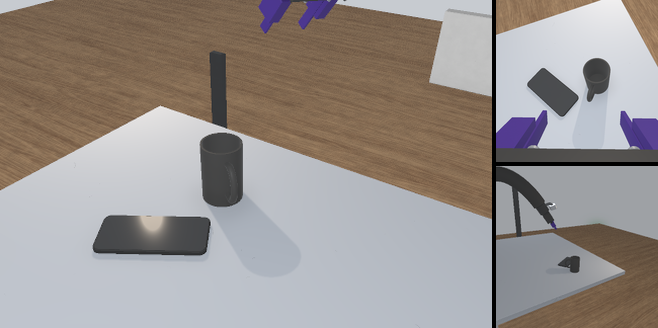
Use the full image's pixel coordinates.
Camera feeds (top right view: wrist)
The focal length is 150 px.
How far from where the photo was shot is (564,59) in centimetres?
47.9

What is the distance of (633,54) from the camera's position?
446 mm

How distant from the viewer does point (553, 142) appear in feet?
1.303

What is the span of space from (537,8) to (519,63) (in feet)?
5.358

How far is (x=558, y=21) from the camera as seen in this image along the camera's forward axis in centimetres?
53.9

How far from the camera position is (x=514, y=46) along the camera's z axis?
531mm

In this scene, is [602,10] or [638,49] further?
[602,10]

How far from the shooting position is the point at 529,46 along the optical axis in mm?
521

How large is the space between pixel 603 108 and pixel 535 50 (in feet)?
0.996

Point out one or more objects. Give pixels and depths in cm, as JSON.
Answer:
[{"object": "mug", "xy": [596, 74], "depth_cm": 43.9}, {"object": "phone", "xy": [553, 92], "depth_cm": 43.8}]

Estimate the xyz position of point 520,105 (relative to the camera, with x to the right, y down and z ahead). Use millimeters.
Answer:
(-171, 73, 450)

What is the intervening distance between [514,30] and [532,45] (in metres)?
0.109

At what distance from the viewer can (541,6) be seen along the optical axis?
73.68 inches

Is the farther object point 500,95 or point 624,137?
point 500,95

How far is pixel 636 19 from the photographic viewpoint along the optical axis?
158.3 centimetres

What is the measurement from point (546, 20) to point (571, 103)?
33.0cm

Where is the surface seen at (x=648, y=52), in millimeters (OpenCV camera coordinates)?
(218, -87, 441)

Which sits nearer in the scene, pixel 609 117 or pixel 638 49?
pixel 609 117
